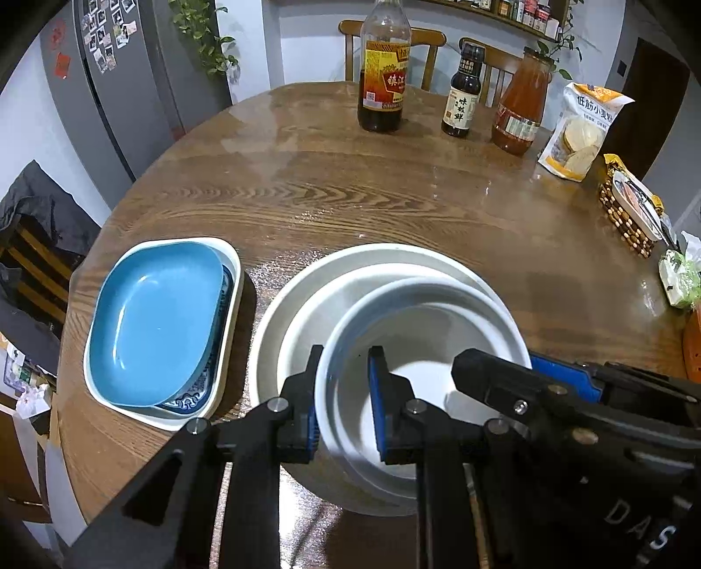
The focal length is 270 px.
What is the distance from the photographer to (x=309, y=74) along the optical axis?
1.052 meters

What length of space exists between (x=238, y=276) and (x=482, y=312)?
151 mm

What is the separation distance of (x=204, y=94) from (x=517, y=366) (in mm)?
1428

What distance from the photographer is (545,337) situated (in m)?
0.186

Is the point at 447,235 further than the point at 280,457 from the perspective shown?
Yes

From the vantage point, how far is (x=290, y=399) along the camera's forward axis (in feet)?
0.270

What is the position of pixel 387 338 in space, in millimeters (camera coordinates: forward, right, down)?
(124, 17, 24)

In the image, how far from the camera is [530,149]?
36.1 cm

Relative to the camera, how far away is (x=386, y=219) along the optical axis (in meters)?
0.245

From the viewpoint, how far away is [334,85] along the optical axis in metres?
0.459

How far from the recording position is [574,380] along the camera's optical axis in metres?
0.075

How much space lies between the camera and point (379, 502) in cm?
8.0

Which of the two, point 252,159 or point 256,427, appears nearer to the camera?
point 256,427

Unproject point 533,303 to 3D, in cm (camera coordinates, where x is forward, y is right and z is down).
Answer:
(20.3, 16.4, 1.5)

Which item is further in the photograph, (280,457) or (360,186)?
(360,186)

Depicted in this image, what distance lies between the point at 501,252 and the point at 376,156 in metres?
0.185

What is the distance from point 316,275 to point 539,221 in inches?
11.26

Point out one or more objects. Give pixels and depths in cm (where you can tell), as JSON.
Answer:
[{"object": "snack bag", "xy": [578, 131]}, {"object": "small dark bottle", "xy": [462, 101], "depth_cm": 29.1}, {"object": "white square plate", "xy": [236, 274], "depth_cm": 17.5}, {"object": "orange sauce jar", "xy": [522, 114], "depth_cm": 27.4}, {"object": "wooden table", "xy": [351, 193], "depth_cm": 26.3}, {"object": "small white bowl", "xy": [421, 350], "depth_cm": 12.9}]
